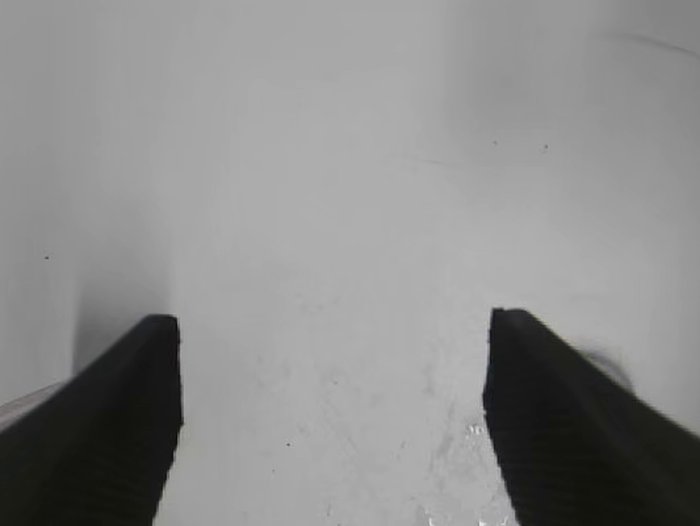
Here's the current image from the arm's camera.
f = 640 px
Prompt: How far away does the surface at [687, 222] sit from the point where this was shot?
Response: 24.1 centimeters.

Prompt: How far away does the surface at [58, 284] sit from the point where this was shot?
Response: 36.5 centimeters.

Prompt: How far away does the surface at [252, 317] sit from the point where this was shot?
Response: 32.0 centimeters.

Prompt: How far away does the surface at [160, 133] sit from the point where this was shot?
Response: 32.3 centimeters.

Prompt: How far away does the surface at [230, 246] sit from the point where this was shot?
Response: 31.8 centimeters.

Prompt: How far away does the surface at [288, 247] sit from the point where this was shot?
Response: 30.8 centimeters.

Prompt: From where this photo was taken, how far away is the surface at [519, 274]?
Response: The surface at [519, 274] sits about 26.9 centimeters away.

